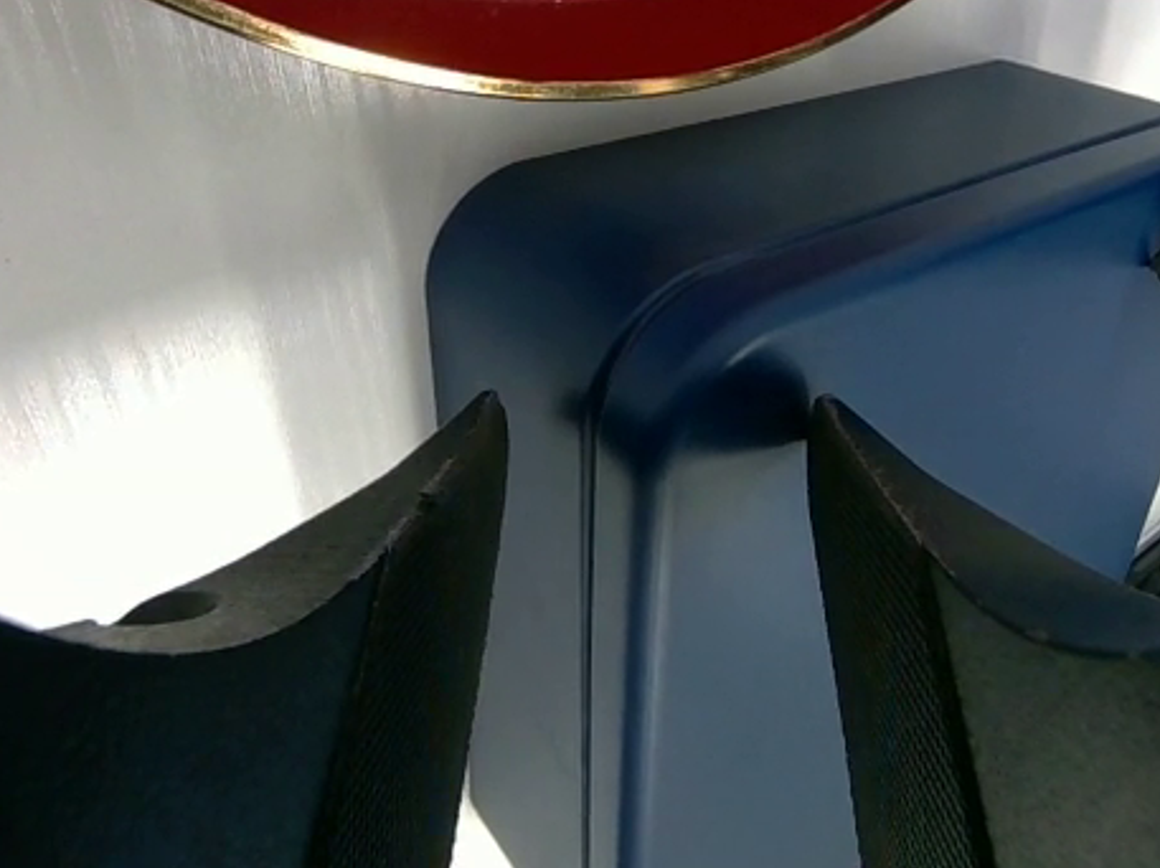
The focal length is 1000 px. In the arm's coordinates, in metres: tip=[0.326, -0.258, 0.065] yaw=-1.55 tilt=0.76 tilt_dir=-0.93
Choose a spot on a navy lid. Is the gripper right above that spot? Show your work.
Navy lid: pixel (978, 338)
Where the gripper would land: (652, 414)
Gap right in the picture ≈ 0.062 m
Gap up in the picture ≈ -0.002 m
Picture right, in the arm's axes = (cos(yaw), sin(yaw)) = (cos(-1.55), sin(-1.55)) = (0.021, -1.000)
Picture up, in the arm's axes = (-sin(yaw), cos(yaw)) = (1.000, 0.021)
Move = gap right × picture right + gap up × picture up = 0.062 × (0.021, -1.000) + (-0.002) × (1.000, 0.021) = (-0.001, -0.062) m
Target = tip + move = (0.326, -0.258) + (-0.001, -0.062) = (0.325, -0.320) m
Distance to move = √((-0.001)² + (-0.062)²) = 0.062 m
Lined up (within 0.02 m)? 0.062 ≥ 0.02, so no
